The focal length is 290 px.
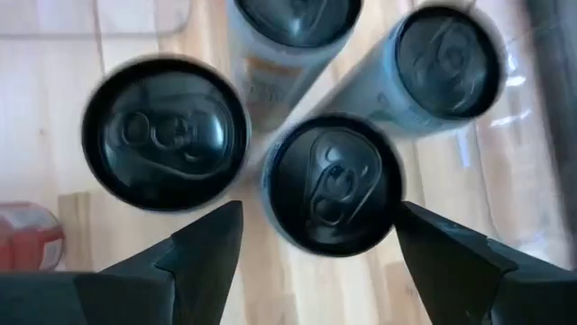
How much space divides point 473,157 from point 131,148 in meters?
0.319

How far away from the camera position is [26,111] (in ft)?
0.751

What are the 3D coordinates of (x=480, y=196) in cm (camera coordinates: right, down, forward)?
(19.4, 3.3, 30.2)

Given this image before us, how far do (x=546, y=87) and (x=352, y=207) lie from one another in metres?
0.363

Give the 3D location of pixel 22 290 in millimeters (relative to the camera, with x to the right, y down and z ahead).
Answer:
(-33, 15, 35)

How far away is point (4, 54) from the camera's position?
22.9 centimetres

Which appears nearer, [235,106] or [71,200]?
[235,106]

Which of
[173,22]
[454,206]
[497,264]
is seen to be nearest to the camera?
[497,264]

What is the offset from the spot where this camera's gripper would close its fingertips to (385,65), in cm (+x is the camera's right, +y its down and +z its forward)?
(2.9, -6.0, 1.5)

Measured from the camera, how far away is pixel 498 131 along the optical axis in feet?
1.028

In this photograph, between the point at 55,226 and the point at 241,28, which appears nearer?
the point at 241,28

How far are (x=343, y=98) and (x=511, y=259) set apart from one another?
13.0 centimetres

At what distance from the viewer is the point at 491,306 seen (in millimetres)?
62

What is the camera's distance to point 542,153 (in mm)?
322

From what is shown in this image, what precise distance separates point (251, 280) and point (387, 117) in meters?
0.184

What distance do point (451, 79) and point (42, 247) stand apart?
0.264m

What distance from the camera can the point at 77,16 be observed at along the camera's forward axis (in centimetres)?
24.2

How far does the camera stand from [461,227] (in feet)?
0.269

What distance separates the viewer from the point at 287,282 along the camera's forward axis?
10.12 inches

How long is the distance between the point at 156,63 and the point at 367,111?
0.322 ft

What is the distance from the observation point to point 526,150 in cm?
31.8

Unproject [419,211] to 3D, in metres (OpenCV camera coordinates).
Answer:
(0.041, 0.016, 0.095)

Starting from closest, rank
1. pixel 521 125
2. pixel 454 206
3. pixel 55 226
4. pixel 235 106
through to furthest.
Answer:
pixel 235 106, pixel 55 226, pixel 454 206, pixel 521 125

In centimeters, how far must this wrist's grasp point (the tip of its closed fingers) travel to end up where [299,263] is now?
16.7

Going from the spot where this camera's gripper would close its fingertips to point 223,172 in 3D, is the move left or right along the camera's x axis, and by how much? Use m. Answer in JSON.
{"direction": "left", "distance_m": 0.035}

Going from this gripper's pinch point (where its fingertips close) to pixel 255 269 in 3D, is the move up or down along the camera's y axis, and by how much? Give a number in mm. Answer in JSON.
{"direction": "down", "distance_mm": 72}

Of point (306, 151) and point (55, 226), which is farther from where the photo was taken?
point (55, 226)
